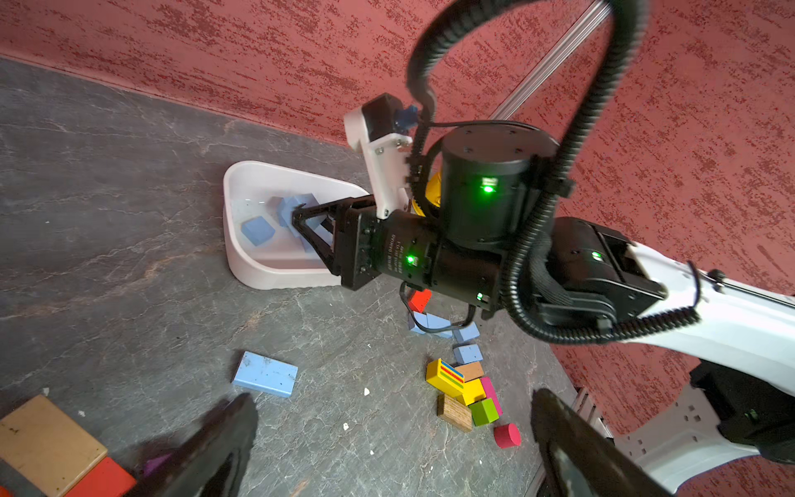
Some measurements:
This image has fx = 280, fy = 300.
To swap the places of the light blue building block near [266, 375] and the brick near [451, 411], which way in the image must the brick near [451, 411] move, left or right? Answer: Left
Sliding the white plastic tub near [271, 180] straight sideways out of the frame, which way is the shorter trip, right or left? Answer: Left
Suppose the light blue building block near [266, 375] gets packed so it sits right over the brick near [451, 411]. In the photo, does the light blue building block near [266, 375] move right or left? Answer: Right
